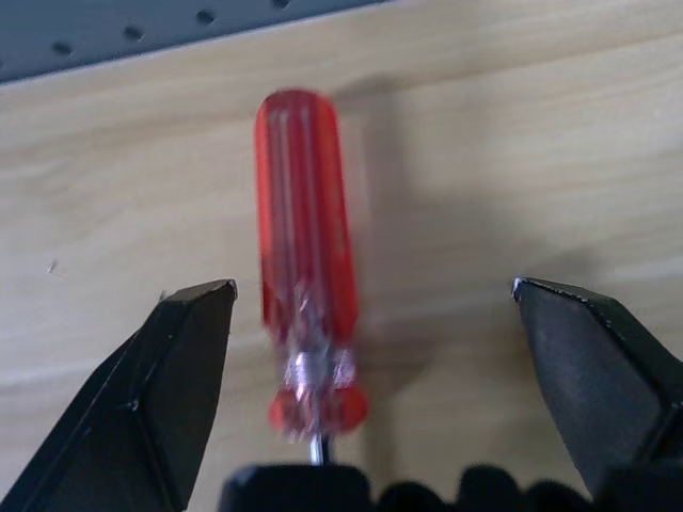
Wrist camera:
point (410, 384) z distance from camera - 0.106 meters.
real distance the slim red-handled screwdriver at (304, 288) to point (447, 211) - 0.046 meters.
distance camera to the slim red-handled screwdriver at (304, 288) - 0.099 meters.
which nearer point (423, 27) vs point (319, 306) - Point (319, 306).
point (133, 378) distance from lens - 0.064 meters.
